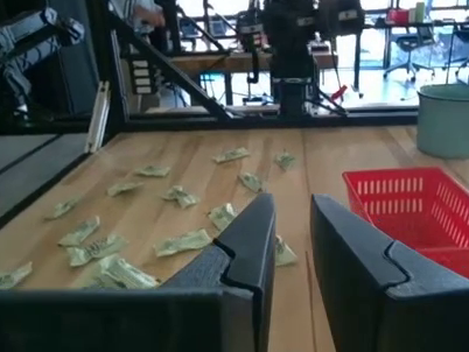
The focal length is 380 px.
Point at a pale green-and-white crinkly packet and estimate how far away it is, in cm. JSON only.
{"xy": [191, 240], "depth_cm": 40.6}
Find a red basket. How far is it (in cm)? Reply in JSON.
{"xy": [412, 202], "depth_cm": 43.2}
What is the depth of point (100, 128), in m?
0.712
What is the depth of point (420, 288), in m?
0.057
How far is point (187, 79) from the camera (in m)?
0.753
